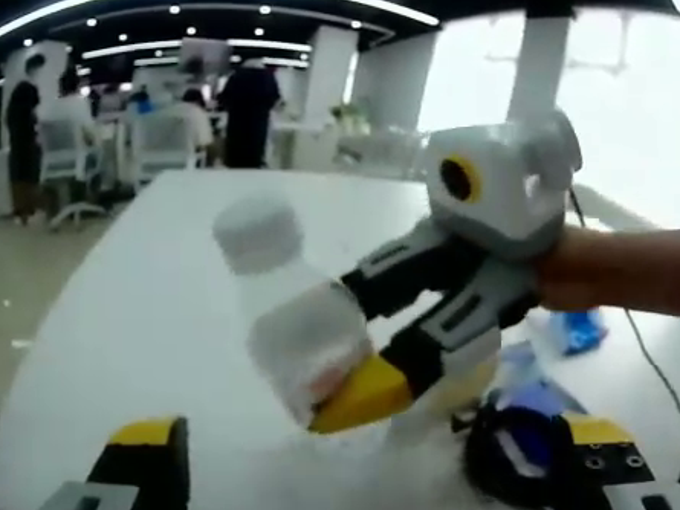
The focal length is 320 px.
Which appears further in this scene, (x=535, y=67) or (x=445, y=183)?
(x=535, y=67)

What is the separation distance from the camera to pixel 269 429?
0.741 feet

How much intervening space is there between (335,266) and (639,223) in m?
2.50

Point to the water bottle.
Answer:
(298, 326)

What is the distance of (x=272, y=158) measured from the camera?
3089 mm

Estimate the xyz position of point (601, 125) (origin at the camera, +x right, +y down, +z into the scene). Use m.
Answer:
(2.118, -1.150, 1.888)

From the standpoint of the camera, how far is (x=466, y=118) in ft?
11.57

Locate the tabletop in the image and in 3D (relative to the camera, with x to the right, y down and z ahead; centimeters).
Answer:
(171,261), at (-25.0, 0.6, 43.7)

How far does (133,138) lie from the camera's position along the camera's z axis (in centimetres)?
221.3

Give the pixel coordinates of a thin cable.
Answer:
(651, 364)

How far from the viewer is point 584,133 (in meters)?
2.07

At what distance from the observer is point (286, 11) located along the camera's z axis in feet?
13.24

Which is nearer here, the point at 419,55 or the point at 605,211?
the point at 605,211

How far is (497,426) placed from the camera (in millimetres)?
232

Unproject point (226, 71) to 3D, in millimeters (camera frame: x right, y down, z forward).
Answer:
(-1171, -1875, 2774)

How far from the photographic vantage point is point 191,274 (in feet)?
1.37

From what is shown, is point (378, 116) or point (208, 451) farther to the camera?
point (378, 116)

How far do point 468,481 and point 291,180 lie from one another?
90.6cm

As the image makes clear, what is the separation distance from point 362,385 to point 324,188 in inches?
32.39

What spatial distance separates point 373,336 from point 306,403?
0.22 metres
